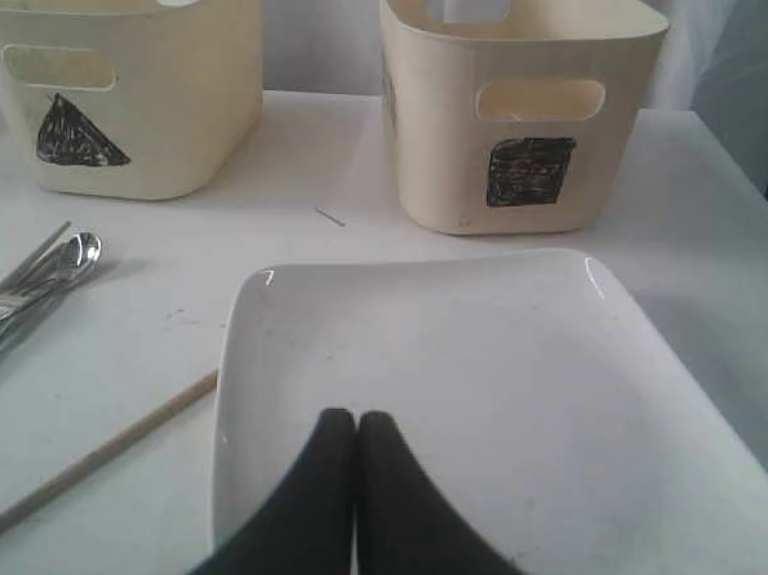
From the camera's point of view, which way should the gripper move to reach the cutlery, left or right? left
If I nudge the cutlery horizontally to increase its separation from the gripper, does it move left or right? left
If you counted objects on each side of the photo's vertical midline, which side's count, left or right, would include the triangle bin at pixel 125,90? left
